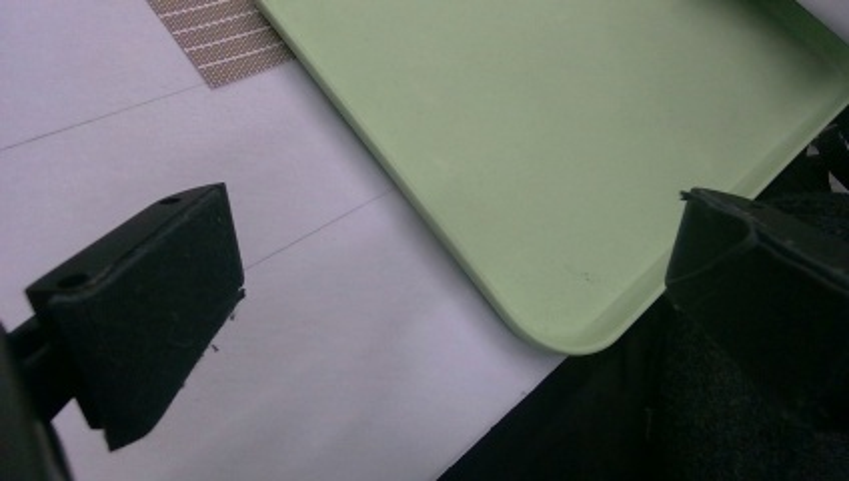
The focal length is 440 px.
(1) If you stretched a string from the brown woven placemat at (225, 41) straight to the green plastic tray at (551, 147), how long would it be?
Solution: About 17.7 cm
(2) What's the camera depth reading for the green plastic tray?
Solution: About 23.4 cm
